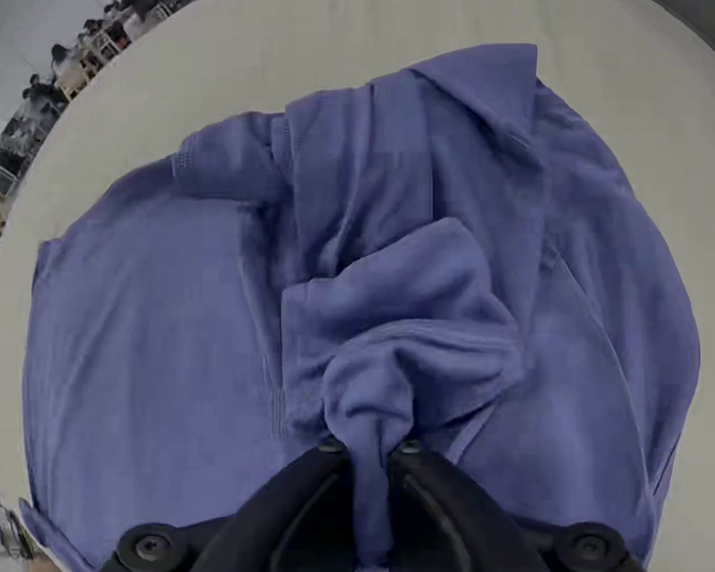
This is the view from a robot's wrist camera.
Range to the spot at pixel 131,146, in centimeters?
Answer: 23.2 centimeters
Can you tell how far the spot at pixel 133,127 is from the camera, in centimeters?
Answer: 24.5 centimeters
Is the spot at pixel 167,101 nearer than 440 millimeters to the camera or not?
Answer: yes
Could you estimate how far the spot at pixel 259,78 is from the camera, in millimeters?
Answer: 219 millimeters
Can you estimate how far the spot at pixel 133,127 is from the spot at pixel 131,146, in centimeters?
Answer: 4.1 centimeters
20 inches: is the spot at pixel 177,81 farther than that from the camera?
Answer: no
